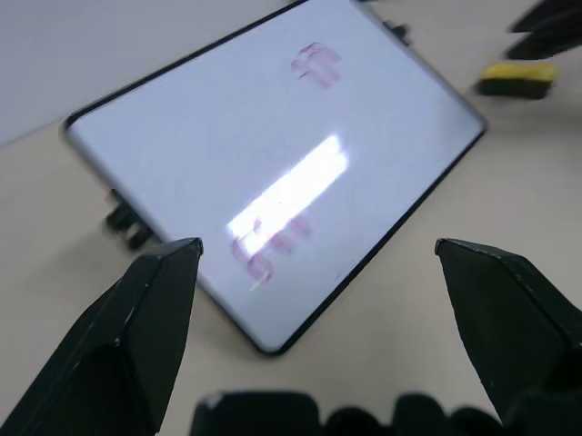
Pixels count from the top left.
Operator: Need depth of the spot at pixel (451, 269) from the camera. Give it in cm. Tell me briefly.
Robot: 9.5 centimeters.
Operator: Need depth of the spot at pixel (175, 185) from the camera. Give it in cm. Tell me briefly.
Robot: 20.3 centimeters.
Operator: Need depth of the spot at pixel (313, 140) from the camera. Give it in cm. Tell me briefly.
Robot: 24.7 centimeters.
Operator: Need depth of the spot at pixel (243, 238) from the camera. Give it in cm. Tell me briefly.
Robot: 20.7 centimeters.
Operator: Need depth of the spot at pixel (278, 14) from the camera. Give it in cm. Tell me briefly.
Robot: 27.6 centimeters.
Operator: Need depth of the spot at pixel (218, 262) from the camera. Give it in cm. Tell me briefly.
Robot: 19.9 centimeters.
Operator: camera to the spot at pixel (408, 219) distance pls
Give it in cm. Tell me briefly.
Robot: 26.0 centimeters.
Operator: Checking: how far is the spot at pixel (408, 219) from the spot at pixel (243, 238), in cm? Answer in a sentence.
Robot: It comes to 12.5 centimeters.
